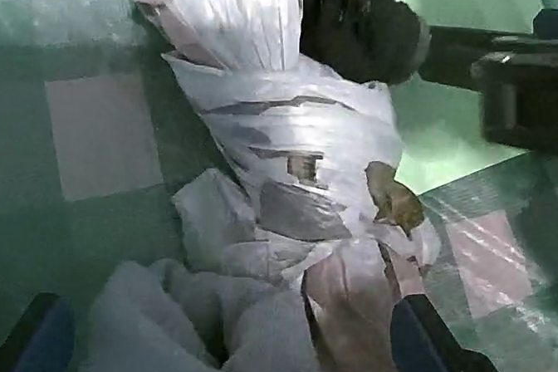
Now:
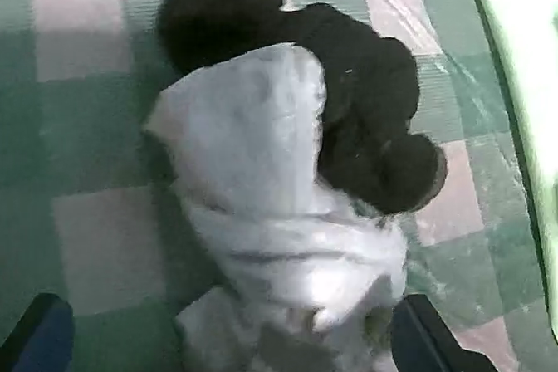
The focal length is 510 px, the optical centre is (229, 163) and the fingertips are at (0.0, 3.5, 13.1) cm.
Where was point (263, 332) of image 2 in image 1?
[263, 194]
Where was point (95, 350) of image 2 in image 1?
[90, 231]
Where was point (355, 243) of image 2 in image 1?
[348, 95]
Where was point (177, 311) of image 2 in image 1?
[173, 193]
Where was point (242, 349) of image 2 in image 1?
[243, 223]
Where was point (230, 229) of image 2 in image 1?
[221, 83]
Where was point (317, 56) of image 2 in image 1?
out of view
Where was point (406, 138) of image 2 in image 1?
[386, 1]
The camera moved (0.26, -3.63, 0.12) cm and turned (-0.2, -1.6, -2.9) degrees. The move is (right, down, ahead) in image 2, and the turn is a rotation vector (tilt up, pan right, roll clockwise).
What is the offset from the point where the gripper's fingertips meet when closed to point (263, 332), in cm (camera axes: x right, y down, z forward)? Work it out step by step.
In image 1: (263, 194)
Lens distortion: small
Corrected for the turn = (263, 194) rotated by (0.2, 1.6, 2.9) degrees = (276, 194)
Parallax in y = 194 − 332 = -138 px
Pixels from centre = 194 − 163 = 31 px
Depth = (focal length × move down − pixels from centre × move ahead) ÷ parallax = (510 × (-3.63) − 31 × 0.12) ÷ (-138) = (-1851.3 − 3.72) ÷ (-138) = -1855.02 ÷ (-138) = 13.4 cm
Right of the camera ≈ 0.9 cm
Down from the camera ≈ 4.6 cm
Offset = (right, down, depth) − fingertips = (0.9, 4.6, 13.4) − (0.0, 3.5, 13.1) = (0.9, 1.1, 0.3) cm
Between the fingers? maybe
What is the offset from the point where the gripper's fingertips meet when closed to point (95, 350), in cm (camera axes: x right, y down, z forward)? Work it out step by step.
In image 1: (90, 231)
Lens distortion: too large to triangulate
Depth ≈ 13.9 cm
Right of the camera ≈ -3.9 cm
Down from the camera ≈ 5.5 cm
Offset = (right, down, depth) − fingertips = (-3.9, 5.5, 13.9) − (0.0, 3.5, 13.1) = (-3.9, 2.0, 0.8) cm
Between the fingers? no
